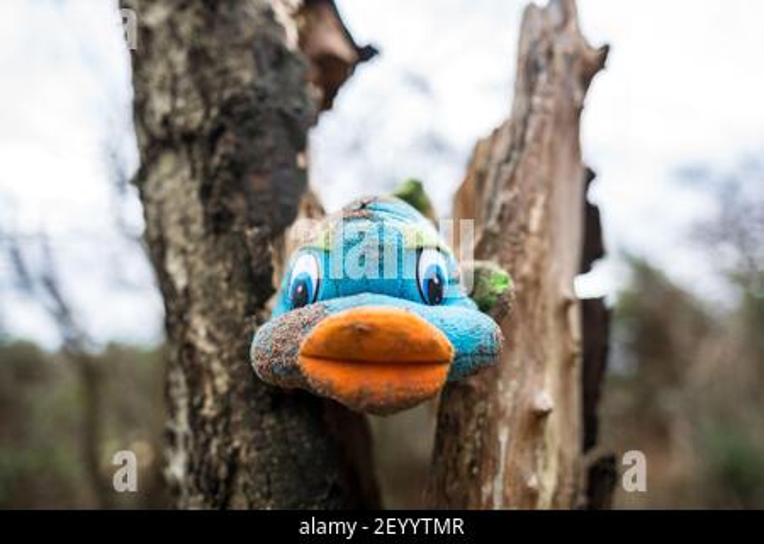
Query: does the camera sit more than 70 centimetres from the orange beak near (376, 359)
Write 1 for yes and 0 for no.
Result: 0
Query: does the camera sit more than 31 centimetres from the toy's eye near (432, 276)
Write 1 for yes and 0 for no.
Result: 1
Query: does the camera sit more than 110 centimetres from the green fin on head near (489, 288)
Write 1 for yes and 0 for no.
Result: 0
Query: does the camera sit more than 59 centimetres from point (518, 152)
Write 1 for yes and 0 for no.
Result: 1
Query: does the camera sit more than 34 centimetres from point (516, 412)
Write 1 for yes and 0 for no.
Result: 1
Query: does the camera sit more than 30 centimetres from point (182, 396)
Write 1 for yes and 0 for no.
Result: 1
